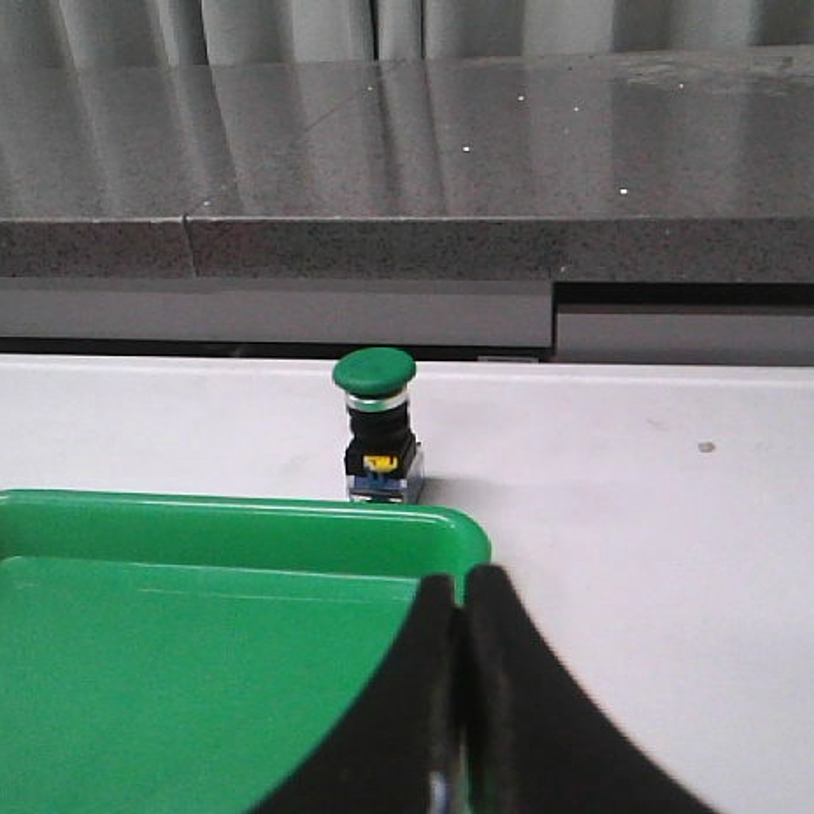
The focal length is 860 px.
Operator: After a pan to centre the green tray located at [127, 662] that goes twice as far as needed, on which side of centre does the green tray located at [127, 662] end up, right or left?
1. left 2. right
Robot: 2
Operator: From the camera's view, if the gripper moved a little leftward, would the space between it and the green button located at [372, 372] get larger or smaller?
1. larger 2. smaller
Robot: 2
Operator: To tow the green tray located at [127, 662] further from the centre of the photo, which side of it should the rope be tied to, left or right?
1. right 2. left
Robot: 2
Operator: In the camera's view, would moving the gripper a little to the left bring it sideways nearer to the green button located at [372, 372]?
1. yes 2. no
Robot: 1
